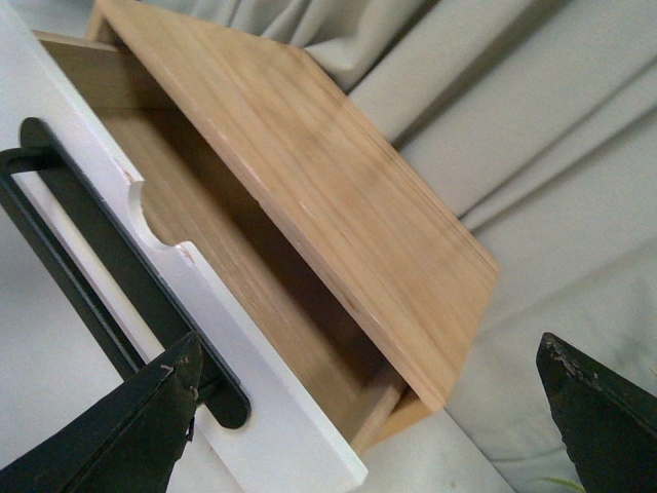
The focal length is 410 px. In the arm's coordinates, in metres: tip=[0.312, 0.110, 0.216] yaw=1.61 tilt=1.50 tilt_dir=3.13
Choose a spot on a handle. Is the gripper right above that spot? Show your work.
Handle: at (79, 280)
Where the gripper would land: (224, 460)
Offset right in the image ~ -0.073 m
Offset up in the image ~ 0.080 m
Image right, in the arm's axes = (cos(yaw), sin(yaw)) = (cos(1.61), sin(1.61)) = (-0.039, 0.999)
Image up, in the arm's axes = (-sin(yaw), cos(yaw)) = (-0.999, -0.039)
Move = offset right * image right + offset up * image up = -0.073 * (-0.039, 0.999) + 0.080 * (-0.999, -0.039) = (-0.077, -0.076) m
Target = tip + move = (0.312, 0.110) + (-0.077, -0.076) = (0.235, 0.034) m
Distance to move = sqrt((-0.077)**2 + (-0.076)**2) = 0.108 m
Lined up (within 0.02 m)? 0.108 >= 0.02, so no
